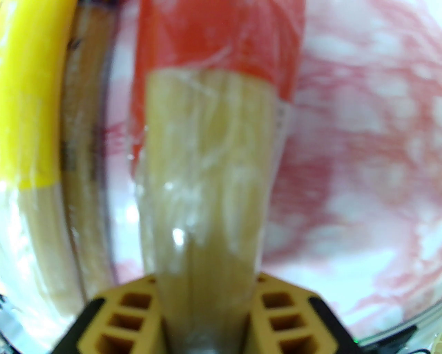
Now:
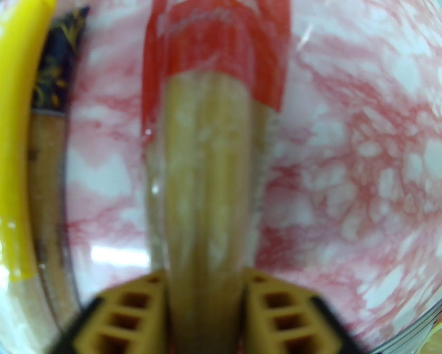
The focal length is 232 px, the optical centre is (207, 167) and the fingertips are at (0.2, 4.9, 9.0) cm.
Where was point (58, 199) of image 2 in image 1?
[98, 95]
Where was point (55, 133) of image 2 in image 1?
[103, 25]
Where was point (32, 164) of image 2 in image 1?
[73, 52]
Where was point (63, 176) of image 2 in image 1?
[106, 72]
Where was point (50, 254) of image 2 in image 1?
[80, 164]
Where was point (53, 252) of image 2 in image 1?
[83, 161]
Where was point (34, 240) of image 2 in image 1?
[61, 142]
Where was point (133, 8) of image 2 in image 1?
out of view
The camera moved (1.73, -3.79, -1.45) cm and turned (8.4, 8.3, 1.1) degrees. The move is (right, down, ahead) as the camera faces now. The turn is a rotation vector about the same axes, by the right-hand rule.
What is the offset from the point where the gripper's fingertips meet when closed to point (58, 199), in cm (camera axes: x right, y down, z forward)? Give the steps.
Same point in image 1: (98, 95)
Lens distortion: too large to triangulate
Depth ≈ 11.0 cm
Right of the camera ≈ -8.5 cm
Down from the camera ≈ 1.9 cm
Offset = (right, down, depth) − fingertips = (-8.5, 1.9, 11.0) − (0.2, 4.9, 9.0) = (-8.7, -3.0, 2.0) cm
Would closing now pinch that exact spot? no
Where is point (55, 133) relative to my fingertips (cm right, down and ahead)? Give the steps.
Same point in image 1: (103, 25)
Lens distortion: too large to triangulate
Depth ≈ 10.4 cm
Right of the camera ≈ -8.3 cm
Down from the camera ≈ -1.8 cm
Offset = (right, down, depth) − fingertips = (-8.3, -1.8, 10.4) − (0.2, 4.9, 9.0) = (-8.5, -6.7, 1.4) cm
Would closing now pinch that exact spot? no
